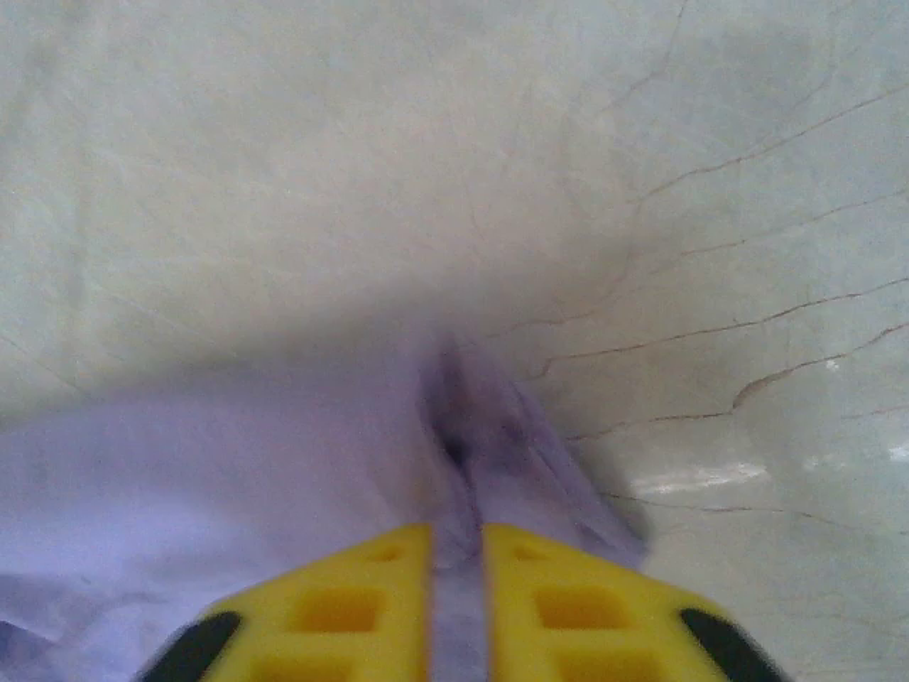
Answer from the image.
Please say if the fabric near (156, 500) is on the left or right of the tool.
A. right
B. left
B. left

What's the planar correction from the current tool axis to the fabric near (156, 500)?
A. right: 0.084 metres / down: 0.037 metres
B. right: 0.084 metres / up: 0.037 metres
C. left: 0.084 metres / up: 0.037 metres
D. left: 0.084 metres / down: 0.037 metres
D. left: 0.084 metres / down: 0.037 metres

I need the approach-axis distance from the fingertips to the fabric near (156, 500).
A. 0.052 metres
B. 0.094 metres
A. 0.052 metres

